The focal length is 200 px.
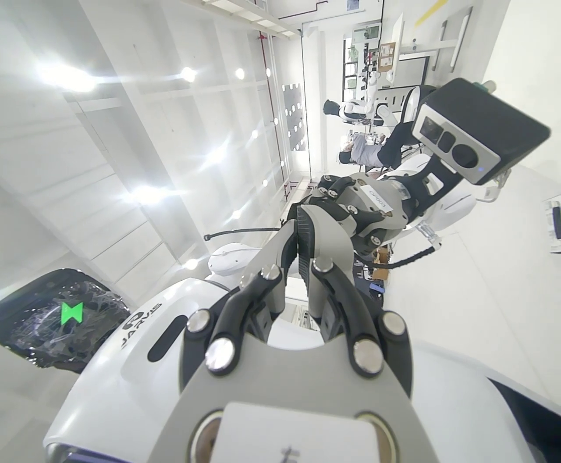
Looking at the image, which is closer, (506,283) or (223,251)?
(223,251)

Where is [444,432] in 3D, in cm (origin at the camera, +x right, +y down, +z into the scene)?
(15.8, 23.2, 20.8)

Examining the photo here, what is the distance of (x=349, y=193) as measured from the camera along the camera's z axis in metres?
0.189

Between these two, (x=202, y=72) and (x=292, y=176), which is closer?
(x=202, y=72)

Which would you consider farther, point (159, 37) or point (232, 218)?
point (232, 218)

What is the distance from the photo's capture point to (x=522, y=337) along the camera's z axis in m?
1.041

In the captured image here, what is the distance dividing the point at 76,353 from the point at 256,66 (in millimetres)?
6774

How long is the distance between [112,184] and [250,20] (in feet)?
16.551

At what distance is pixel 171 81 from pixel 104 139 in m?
1.626

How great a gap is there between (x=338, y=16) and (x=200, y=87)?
4.004m

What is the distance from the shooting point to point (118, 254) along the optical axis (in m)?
3.796

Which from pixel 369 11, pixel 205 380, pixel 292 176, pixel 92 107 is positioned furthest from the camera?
pixel 292 176

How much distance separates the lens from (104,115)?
322.5 centimetres

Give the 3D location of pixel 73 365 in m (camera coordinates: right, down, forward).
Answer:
(-0.444, 0.295, 0.385)

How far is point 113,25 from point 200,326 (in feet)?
16.341

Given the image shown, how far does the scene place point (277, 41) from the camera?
5871 millimetres

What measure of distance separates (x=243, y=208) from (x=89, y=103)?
141.80 inches

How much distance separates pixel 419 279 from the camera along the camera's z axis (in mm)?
2536

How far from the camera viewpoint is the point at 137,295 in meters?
4.165

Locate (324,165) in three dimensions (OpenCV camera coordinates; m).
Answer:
(0.993, -1.912, 7.267)

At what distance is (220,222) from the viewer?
5.214 meters

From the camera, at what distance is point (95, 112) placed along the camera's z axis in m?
3.121

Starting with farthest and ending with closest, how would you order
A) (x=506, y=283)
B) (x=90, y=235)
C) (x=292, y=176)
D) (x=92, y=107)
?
1. (x=292, y=176)
2. (x=90, y=235)
3. (x=92, y=107)
4. (x=506, y=283)
